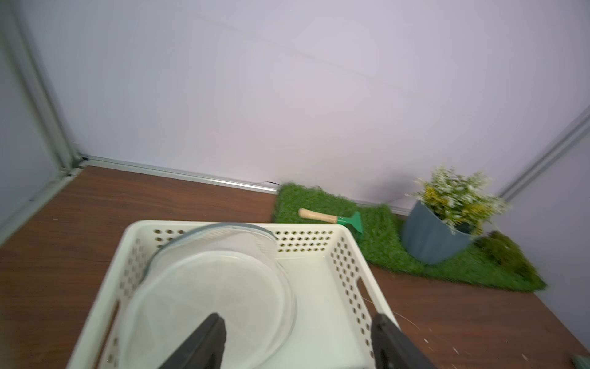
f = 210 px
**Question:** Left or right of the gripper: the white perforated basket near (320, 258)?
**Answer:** right

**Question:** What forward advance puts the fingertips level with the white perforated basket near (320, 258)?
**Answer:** 264 mm

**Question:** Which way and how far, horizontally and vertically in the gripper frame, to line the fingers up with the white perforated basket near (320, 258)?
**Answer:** 51 mm to the right, 199 mm down

